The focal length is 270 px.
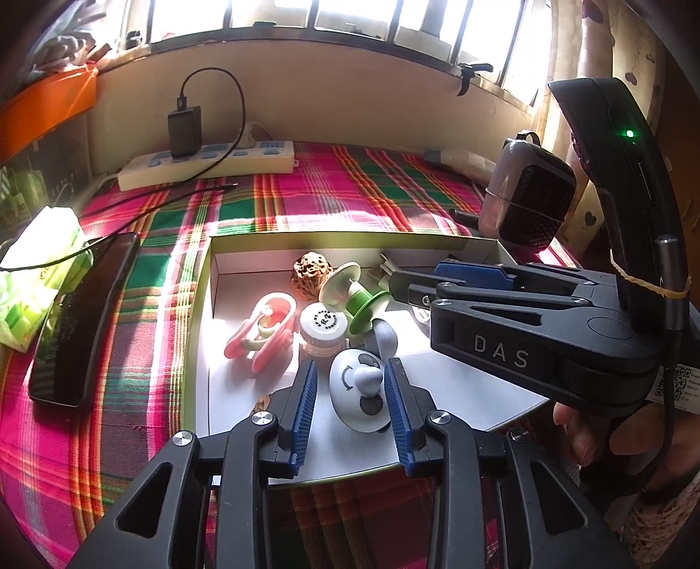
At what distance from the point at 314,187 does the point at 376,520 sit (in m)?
0.316

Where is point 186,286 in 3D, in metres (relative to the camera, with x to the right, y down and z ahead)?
(-0.118, -0.008, 0.170)

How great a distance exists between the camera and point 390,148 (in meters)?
0.467

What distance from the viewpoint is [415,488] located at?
111mm

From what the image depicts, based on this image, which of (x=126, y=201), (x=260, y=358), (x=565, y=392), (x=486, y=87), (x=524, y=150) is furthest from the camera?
(x=486, y=87)

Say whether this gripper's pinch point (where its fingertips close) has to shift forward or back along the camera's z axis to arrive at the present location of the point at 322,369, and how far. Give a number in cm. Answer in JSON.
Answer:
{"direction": "forward", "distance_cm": 1.9}

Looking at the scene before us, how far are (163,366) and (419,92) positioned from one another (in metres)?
0.549

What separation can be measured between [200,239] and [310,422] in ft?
0.619

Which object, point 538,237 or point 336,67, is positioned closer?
point 538,237

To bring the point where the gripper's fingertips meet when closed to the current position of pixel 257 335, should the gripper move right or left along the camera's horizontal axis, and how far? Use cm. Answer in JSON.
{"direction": "left", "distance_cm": 5.1}

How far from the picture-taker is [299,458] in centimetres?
7.3

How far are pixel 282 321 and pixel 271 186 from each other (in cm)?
20.3

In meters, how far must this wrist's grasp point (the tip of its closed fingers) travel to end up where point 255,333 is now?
0.054

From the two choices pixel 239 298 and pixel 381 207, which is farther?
pixel 381 207

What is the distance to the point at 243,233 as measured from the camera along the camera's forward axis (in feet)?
0.531

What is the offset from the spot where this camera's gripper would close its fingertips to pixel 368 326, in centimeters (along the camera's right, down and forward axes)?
(1.1, -1.9, 1.9)

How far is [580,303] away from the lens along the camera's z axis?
0.075 m

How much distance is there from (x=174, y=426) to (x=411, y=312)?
0.169m

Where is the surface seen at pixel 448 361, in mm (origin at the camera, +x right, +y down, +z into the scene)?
(66, 42, 168)

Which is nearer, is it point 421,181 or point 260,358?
point 260,358

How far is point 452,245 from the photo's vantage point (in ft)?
0.706

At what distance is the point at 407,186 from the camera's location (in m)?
0.355

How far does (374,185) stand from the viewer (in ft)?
1.091

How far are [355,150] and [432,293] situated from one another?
0.395 meters

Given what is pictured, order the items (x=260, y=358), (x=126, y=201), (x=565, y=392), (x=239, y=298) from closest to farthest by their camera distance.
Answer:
1. (x=565, y=392)
2. (x=260, y=358)
3. (x=239, y=298)
4. (x=126, y=201)

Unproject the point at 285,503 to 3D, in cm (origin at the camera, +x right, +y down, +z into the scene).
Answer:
(-3.0, 9.7, 9.8)

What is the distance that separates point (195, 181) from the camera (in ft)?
0.914
